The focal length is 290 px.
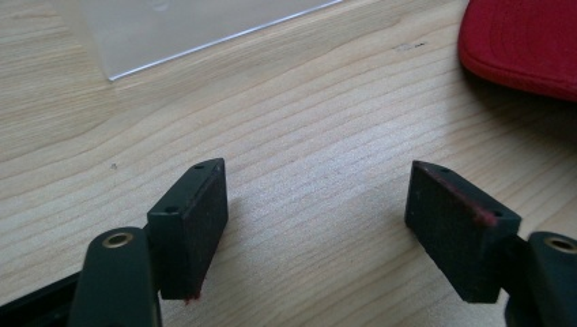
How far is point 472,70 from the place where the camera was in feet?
0.450

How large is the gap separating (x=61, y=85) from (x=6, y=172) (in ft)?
0.153

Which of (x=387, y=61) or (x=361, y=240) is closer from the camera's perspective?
(x=361, y=240)

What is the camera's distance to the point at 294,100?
134 mm

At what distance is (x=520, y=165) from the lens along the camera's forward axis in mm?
118

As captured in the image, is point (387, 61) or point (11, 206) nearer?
point (11, 206)

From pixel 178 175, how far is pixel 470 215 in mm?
97

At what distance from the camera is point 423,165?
0.279ft

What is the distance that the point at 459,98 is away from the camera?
0.442ft

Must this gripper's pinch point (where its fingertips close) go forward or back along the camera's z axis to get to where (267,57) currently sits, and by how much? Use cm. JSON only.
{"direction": "forward", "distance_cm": 3.5}

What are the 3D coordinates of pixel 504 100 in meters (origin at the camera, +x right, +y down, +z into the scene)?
(0.099, -0.030, 0.135)

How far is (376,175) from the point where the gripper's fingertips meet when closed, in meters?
0.025

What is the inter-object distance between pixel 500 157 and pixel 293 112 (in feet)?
0.288

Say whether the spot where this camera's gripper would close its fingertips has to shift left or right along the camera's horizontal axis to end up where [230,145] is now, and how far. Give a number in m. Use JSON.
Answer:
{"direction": "left", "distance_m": 0.034}

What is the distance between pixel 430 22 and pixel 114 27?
0.162 meters

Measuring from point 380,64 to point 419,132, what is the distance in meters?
0.043

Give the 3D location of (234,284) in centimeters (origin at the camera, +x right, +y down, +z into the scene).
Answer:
(-1.8, 3.9, 9.6)

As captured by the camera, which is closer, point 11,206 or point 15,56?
point 11,206

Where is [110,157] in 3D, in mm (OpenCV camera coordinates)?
(-73, -3, 118)

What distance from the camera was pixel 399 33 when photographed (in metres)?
0.157

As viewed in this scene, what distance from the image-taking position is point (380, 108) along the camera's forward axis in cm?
13.2

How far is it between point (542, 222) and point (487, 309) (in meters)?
0.044

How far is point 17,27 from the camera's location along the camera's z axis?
0.157 meters

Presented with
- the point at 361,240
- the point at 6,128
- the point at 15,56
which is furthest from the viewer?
the point at 15,56

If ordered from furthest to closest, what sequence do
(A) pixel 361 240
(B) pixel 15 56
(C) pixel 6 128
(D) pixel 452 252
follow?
(B) pixel 15 56
(C) pixel 6 128
(A) pixel 361 240
(D) pixel 452 252

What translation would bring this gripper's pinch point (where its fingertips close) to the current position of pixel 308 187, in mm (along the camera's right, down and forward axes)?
(-2, 3, 0)

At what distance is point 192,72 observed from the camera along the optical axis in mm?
142
